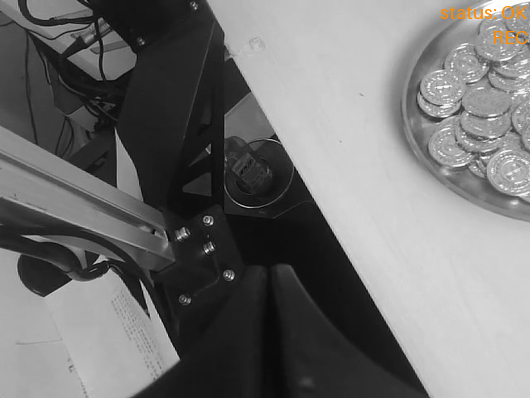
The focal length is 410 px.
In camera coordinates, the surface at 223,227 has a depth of 346 mm.
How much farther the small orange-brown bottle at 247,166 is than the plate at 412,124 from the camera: 917 mm.
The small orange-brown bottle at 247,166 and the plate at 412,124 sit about 934 mm from each other.
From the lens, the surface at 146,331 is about 430 mm away.
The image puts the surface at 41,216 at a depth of 189 mm.
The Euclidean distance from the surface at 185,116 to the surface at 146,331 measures 242 mm.
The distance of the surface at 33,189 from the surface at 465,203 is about 290 mm.
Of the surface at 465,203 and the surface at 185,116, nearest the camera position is the surface at 465,203.
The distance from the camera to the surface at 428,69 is 359 mm.
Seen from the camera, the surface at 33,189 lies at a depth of 185 mm.
